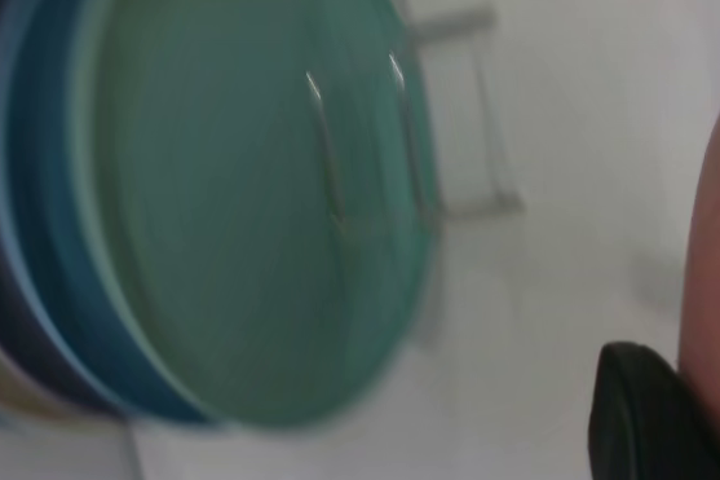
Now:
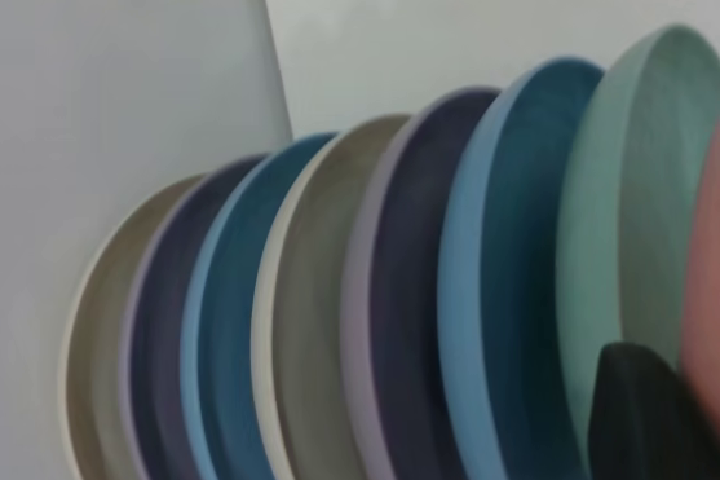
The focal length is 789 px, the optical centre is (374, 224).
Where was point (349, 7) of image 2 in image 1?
out of view
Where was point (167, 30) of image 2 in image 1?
out of view
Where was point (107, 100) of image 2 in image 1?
out of view
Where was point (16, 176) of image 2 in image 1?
out of view
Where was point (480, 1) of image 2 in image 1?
out of view
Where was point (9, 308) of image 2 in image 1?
out of view
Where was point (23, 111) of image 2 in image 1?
out of view
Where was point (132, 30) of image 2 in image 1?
out of view
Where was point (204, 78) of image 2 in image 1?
out of view
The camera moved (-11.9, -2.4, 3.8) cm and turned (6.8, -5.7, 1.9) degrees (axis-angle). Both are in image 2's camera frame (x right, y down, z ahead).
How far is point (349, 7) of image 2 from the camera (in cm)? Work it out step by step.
In image 1: out of view, so can't triangulate
Depth ≈ 46.8 cm
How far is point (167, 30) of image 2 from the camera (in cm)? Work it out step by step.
In image 1: out of view, so can't triangulate
Depth ≈ 43.2 cm
